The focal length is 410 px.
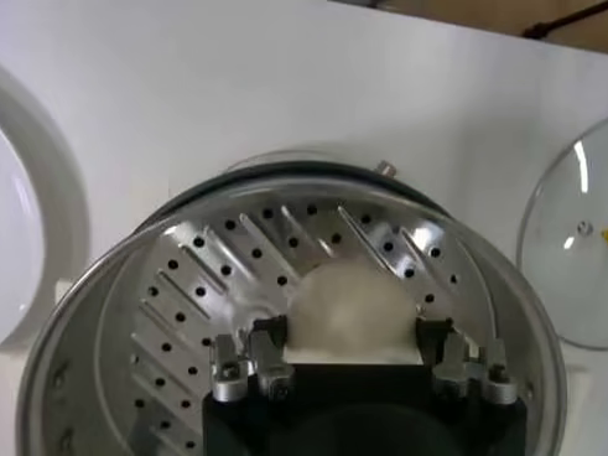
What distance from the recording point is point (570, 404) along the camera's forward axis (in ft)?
0.768

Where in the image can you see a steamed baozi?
[351, 305]

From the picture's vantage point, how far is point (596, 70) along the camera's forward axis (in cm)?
39.2

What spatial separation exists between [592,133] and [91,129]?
19.52 inches

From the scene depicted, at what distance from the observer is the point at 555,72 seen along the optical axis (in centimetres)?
39.0

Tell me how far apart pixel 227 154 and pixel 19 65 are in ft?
0.609

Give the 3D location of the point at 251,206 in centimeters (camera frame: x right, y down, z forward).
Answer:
(-3.2, -1.3, 25.6)

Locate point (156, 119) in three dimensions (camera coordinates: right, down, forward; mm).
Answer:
(-134, -99, 380)

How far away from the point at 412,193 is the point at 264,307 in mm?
132

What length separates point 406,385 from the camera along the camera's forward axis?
5.98 inches

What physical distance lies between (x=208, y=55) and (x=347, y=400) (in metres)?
0.327

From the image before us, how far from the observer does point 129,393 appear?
0.291m

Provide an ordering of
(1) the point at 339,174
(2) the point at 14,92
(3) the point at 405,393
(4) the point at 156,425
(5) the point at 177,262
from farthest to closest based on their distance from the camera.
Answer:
1. (2) the point at 14,92
2. (4) the point at 156,425
3. (5) the point at 177,262
4. (1) the point at 339,174
5. (3) the point at 405,393

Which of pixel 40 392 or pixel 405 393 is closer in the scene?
pixel 405 393

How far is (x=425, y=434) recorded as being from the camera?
127 mm

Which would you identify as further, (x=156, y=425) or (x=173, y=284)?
(x=156, y=425)

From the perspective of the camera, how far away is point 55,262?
41.0 centimetres

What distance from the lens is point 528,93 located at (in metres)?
0.394
